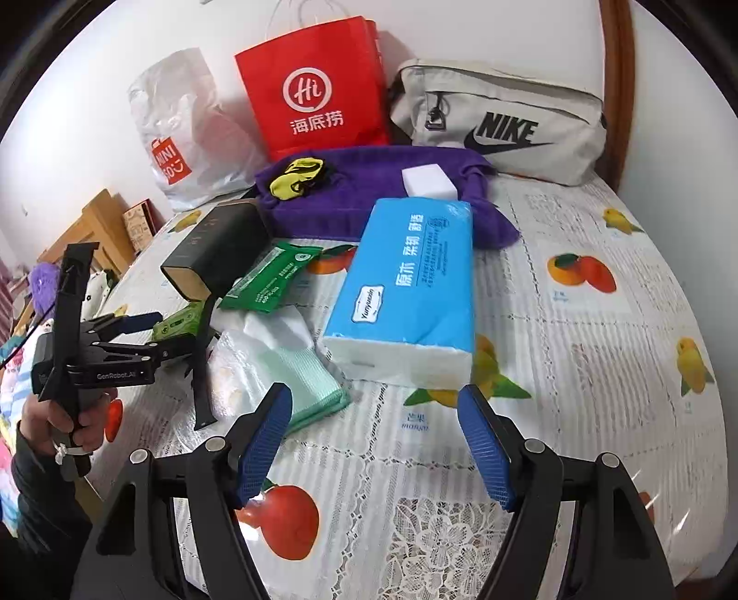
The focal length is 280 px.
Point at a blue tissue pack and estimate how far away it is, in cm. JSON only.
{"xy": [410, 286], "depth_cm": 17.2}
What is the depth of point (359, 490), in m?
0.15
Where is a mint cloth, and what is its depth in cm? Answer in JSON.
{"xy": [300, 374], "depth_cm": 19.6}
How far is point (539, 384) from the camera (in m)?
0.17
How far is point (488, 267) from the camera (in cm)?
25.5
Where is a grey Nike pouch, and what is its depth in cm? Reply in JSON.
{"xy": [503, 124], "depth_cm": 31.3}
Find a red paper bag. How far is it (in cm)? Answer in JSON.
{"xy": [314, 88], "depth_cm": 35.1}
